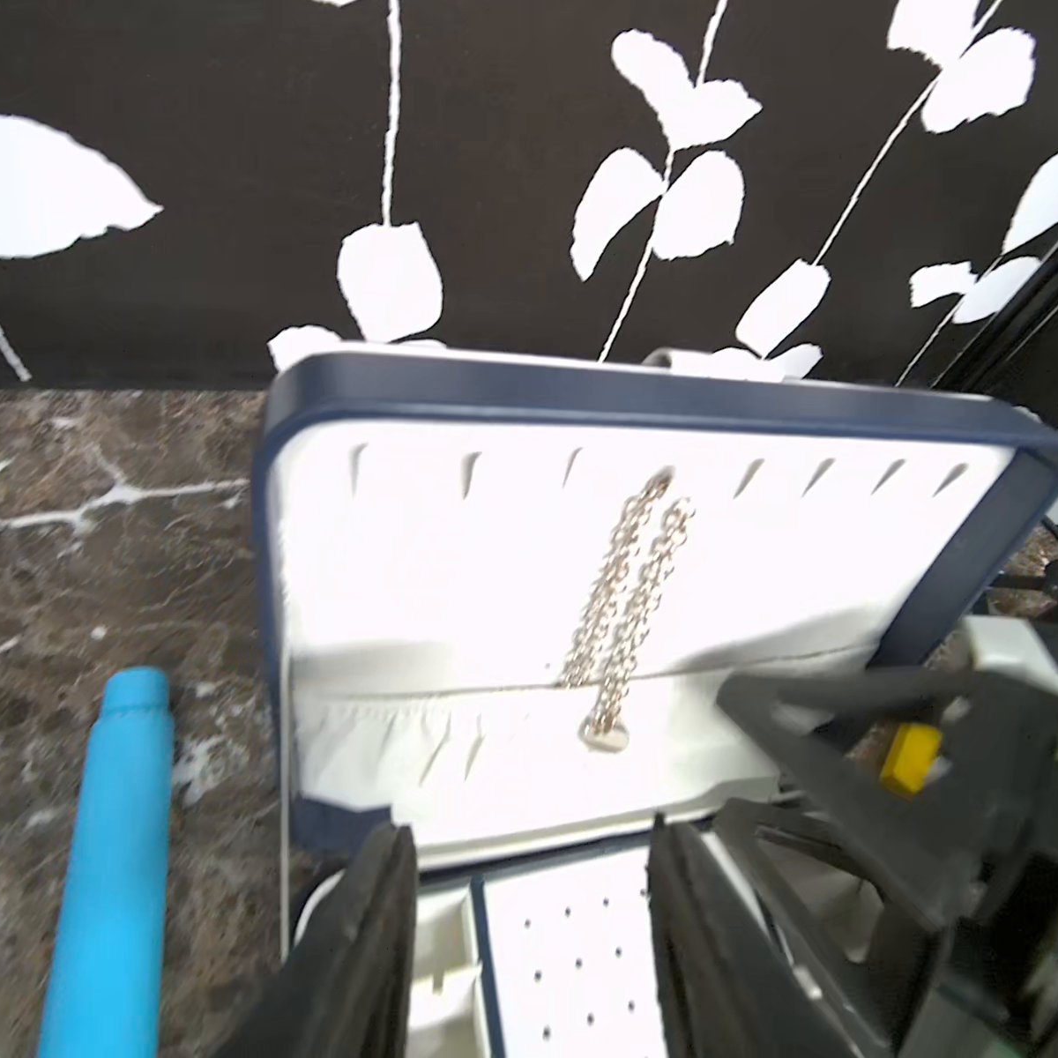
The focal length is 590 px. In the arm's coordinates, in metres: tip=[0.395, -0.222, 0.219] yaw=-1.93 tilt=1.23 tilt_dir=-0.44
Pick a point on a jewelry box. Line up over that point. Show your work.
Jewelry box: at (617, 385)
Where the gripper would land: (431, 979)
Gap right in the image ≈ 0.017 m
Gap up in the image ≈ 0.096 m
Image right, in the arm's axes = (cos(yaw), sin(yaw)) = (cos(-1.93), sin(-1.93)) = (-0.352, -0.936)
Image up, in the arm's axes = (-sin(yaw), cos(yaw)) = (0.936, -0.352)
Move = gap right × image right + gap up × image up = 0.017 × (-0.352, -0.936) + 0.096 × (0.936, -0.352) = (0.084, -0.050) m
New position = tip + move = (0.395, -0.222) + (0.084, -0.050) = (0.479, -0.272) m
Length of the move = √(0.084² + (-0.050)²) = 0.098 m
Lined up to begin with (within 0.02 m)? 0.098 ≥ 0.02, so no
